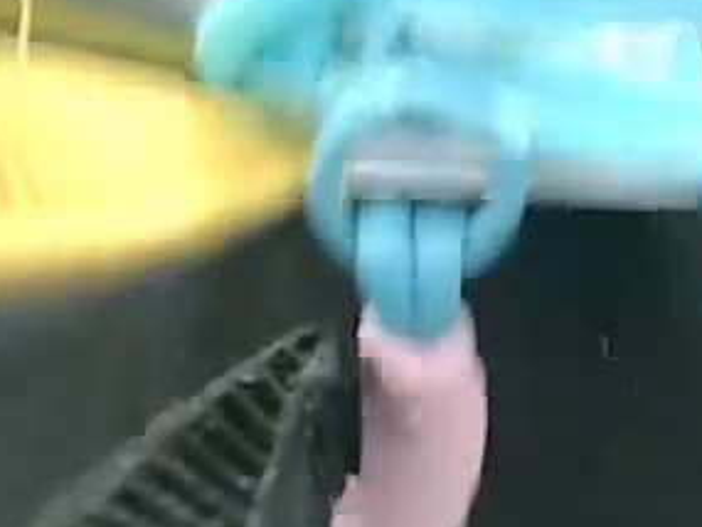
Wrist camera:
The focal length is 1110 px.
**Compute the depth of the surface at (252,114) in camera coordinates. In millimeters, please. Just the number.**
159

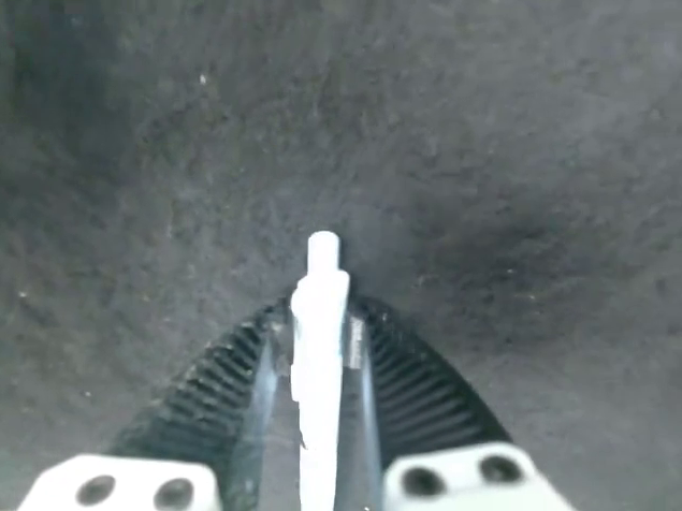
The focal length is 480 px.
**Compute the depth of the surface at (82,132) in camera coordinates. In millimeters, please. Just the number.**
104

